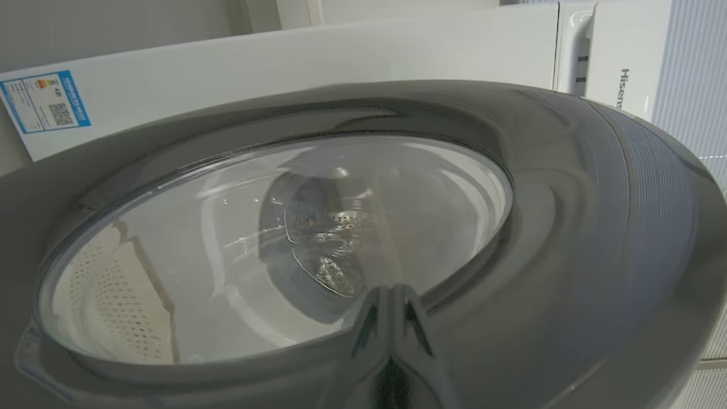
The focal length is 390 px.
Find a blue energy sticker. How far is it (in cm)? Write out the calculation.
Location: (44, 102)
Opposite edges: (39, 75), (47, 131)
Size in the image = √((47 - 39)² + (131 - 75)²) = 57 px
Actual size ≈ 7.0 cm
Distance from the camera = focal length × actual size / size in the image = 390 × 7.0 / 57 = 47.9 cm
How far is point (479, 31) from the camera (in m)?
0.407
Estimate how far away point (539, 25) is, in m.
0.403
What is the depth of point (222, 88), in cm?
45.3
